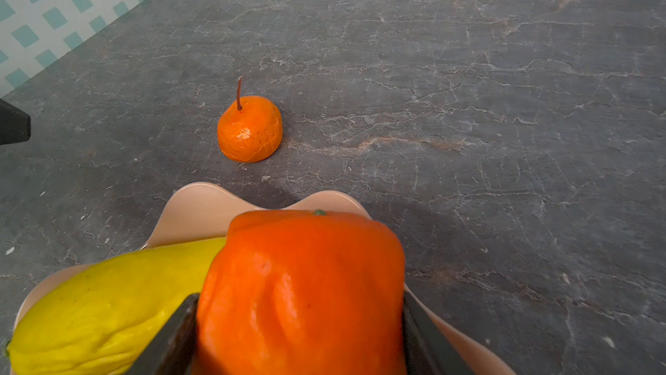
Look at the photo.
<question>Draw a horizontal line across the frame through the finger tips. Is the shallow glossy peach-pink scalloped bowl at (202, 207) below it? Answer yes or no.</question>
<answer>No.</answer>
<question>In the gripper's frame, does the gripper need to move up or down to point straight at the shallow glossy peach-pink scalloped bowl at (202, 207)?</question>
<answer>Shift down.</answer>
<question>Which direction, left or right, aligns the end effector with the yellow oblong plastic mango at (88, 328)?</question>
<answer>That's left.</answer>
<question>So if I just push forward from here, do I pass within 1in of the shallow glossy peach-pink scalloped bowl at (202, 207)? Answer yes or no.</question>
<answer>no</answer>
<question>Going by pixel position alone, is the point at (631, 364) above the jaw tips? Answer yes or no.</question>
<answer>No.</answer>
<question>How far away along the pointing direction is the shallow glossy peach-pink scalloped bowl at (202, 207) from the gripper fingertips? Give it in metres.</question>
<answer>0.090m.</answer>
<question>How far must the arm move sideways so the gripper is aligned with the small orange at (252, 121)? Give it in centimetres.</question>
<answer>Looks like 3.8cm left.</answer>
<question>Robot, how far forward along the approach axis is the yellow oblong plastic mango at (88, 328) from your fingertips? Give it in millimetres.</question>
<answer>Something like 21mm.</answer>
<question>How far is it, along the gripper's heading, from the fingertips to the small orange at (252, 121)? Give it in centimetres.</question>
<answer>Looks like 17.4cm.</answer>
